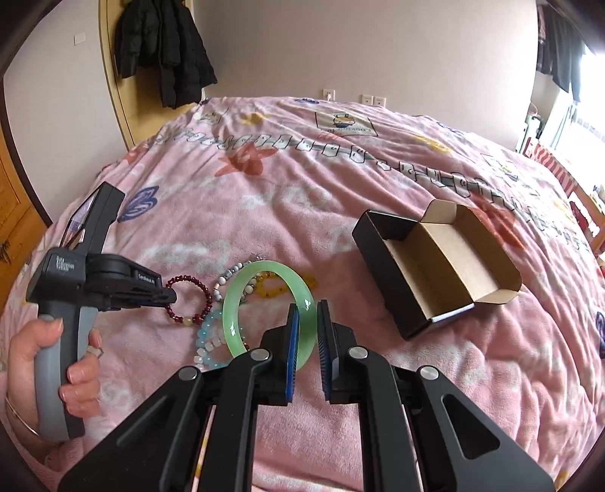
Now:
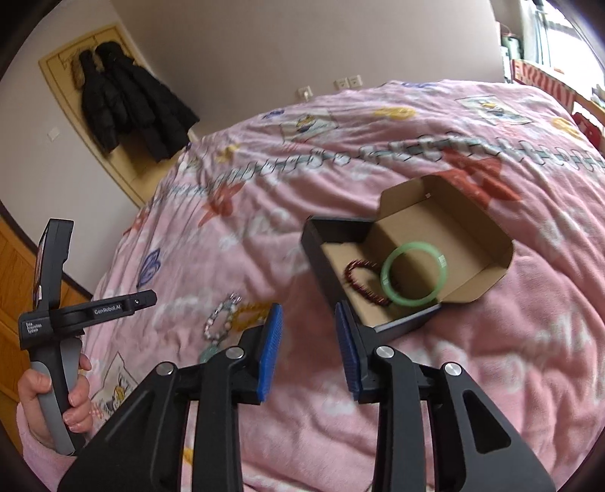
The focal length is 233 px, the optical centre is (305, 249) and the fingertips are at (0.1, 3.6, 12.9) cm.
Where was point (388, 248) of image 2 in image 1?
[430, 250]
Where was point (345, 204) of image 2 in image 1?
[392, 204]
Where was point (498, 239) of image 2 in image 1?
[509, 272]
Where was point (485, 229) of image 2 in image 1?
[499, 262]
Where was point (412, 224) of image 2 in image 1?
[445, 238]
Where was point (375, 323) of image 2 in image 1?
[427, 313]
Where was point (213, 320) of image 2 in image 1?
[227, 279]
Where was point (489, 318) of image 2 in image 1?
[503, 329]
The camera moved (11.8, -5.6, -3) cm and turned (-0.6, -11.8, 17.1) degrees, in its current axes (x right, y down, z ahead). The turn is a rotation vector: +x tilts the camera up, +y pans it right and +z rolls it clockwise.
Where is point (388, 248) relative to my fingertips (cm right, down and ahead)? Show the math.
Match in image 1: (430, 250)
Lens distortion: too large to triangulate
Estimated depth ≈ 27.0 cm
Right of the camera ≈ 10.1 cm
Down from the camera ≈ -0.2 cm
From the fingertips = (right, down, depth) - fingertips = (10.1, -0.2, 27.0) - (0.1, 3.6, 12.9) = (10.0, -3.8, 14.1) cm
Between the fingers? no
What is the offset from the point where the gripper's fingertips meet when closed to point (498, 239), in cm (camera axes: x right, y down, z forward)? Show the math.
Match in image 1: (509, 272)
Lens distortion: too large to triangulate
Estimated depth ≈ 19.5 cm
Right of the camera ≈ 21.9 cm
Down from the camera ≈ -1.1 cm
From the fingertips = (right, down, depth) - fingertips = (21.9, -1.1, 19.5) - (0.1, 3.6, 12.9) = (21.8, -4.7, 6.6) cm
Between the fingers? no
